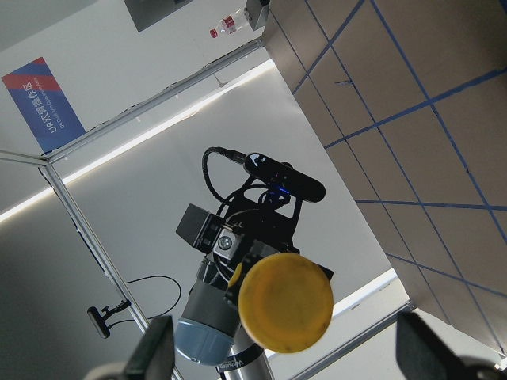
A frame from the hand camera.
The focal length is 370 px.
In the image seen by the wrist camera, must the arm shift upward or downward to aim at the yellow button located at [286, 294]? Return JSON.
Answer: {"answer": "up"}
